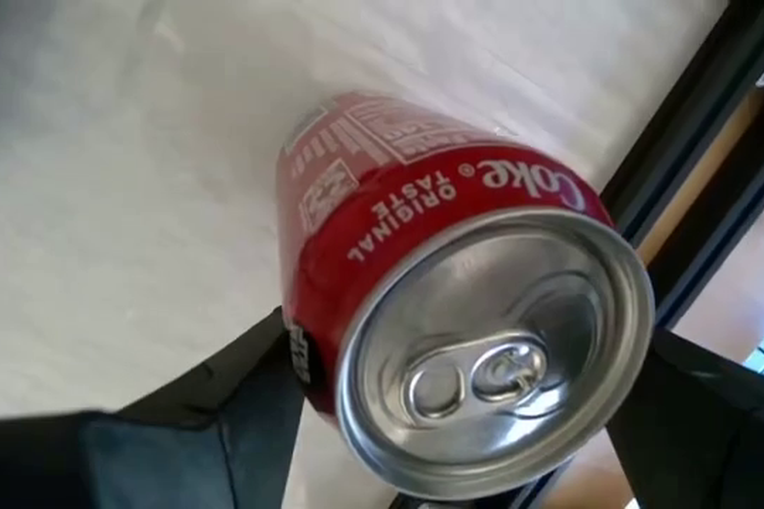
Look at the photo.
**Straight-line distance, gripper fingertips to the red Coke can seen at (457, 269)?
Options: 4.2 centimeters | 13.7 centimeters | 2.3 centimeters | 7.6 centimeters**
4.2 centimeters

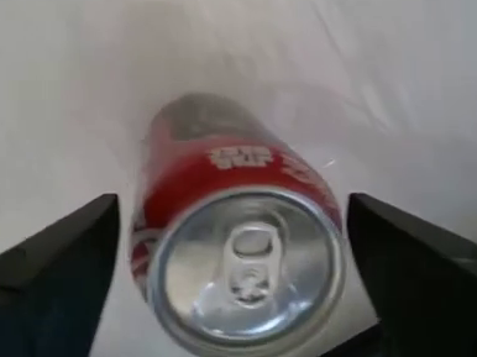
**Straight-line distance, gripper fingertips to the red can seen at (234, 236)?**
1.1 centimeters

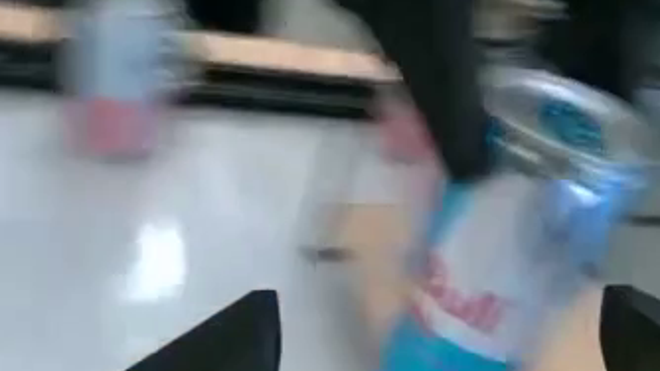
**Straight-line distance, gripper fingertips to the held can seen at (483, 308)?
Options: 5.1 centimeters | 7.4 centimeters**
7.4 centimeters

